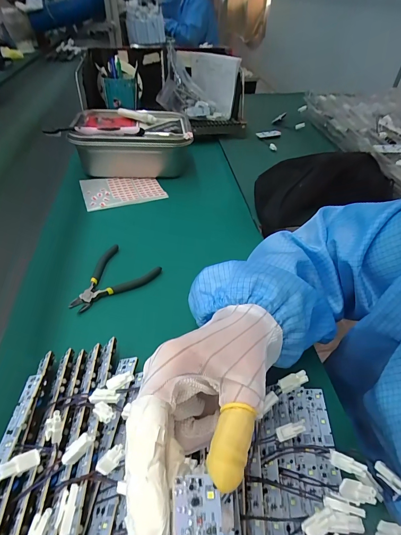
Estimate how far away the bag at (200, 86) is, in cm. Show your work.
Opposite edges: (157, 95), (232, 109)
Physical size: about 20.6 cm
Apparent size = sqrt((232 - 157)^2 + (109 - 95)^2) = 76 px
Focal length: about 300 px
Depth = focal length * physical size / apparent size = 300 * 20.6 / 76 = 81.3 cm
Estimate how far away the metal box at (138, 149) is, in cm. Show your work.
Opposite edges: (67, 136), (193, 138)
Physical size: about 27.5 cm
Apparent size = sqrt((193 - 67)^2 + (138 - 136)^2) = 126 px
Depth = focal length * physical size / apparent size = 300 * 27.5 / 126 = 65.5 cm
